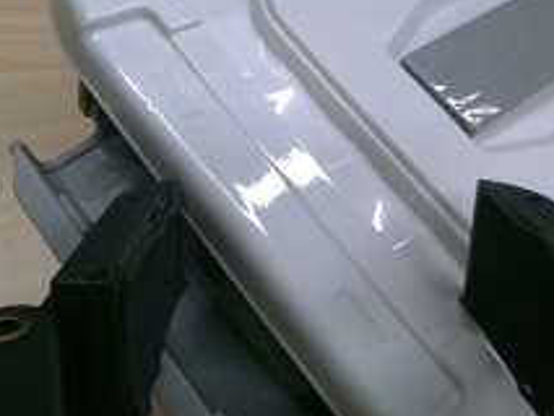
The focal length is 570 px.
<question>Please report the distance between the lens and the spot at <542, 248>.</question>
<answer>about 79 millimeters</answer>
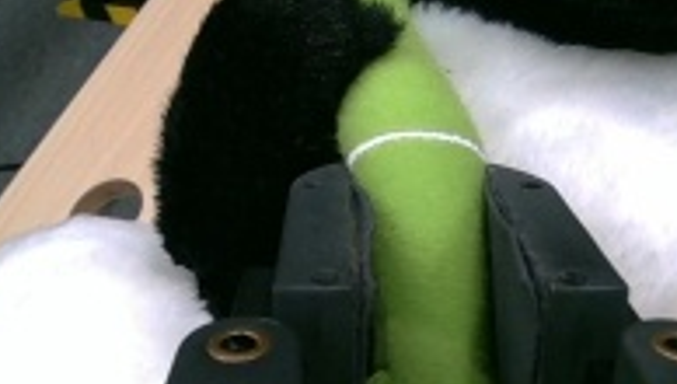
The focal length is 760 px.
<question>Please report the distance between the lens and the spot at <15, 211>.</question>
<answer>about 492 millimeters</answer>
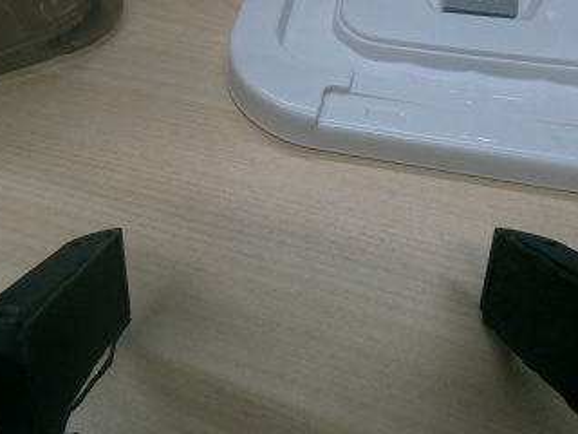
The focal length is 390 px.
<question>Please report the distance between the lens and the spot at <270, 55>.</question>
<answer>about 137 millimeters</answer>
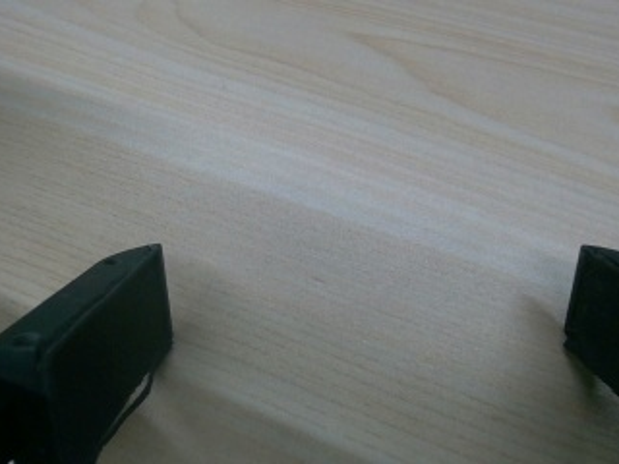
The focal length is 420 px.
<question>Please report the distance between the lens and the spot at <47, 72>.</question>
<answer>about 143 millimeters</answer>
